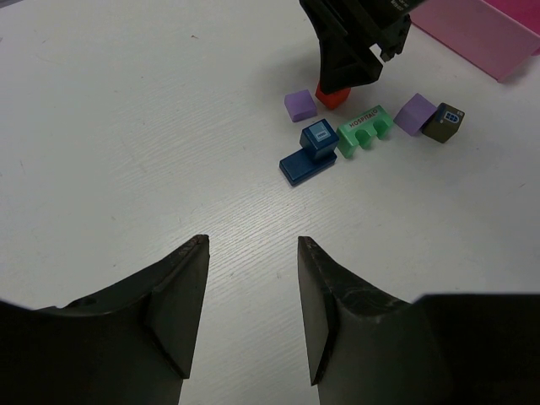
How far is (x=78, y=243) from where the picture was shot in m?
0.353

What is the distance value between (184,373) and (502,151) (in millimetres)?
441

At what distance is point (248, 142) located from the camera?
1.287ft

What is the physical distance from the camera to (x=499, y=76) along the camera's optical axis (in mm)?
418

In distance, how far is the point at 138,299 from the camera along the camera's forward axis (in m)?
0.075

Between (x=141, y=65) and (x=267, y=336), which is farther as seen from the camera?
(x=141, y=65)

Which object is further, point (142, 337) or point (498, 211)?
point (498, 211)

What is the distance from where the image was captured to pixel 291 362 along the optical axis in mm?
321

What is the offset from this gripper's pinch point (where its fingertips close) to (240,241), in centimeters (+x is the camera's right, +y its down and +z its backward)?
(-2.0, 2.2, -20.7)

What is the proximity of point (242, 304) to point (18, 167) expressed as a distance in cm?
30.1

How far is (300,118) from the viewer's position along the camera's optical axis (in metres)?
0.399

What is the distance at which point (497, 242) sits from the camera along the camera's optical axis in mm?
360

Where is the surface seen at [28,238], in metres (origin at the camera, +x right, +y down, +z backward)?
(-0.254, 0.035, -0.353)

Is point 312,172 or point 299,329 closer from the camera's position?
point 299,329

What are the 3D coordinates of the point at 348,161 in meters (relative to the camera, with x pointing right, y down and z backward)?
(0.099, -0.052, -0.387)

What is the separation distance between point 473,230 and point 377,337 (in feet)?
1.261

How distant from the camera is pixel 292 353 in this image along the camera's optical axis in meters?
0.324

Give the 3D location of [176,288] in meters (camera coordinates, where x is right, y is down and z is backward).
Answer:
(-0.026, 0.025, -0.098)

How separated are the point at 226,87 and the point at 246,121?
0.055m

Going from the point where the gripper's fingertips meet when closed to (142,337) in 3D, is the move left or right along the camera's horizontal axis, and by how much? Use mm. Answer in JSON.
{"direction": "left", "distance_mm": 22}

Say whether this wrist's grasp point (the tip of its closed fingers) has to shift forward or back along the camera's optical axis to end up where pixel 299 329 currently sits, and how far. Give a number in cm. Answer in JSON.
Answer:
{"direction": "forward", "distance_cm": 18.1}

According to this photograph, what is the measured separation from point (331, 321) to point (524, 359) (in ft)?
0.150

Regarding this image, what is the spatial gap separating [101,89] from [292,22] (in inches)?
10.48

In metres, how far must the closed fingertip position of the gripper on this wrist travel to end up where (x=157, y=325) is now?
0.072

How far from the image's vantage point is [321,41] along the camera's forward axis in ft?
1.011

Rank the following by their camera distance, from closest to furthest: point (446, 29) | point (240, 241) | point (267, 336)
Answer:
point (267, 336) < point (240, 241) < point (446, 29)

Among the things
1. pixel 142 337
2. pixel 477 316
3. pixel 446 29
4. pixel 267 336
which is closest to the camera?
pixel 477 316
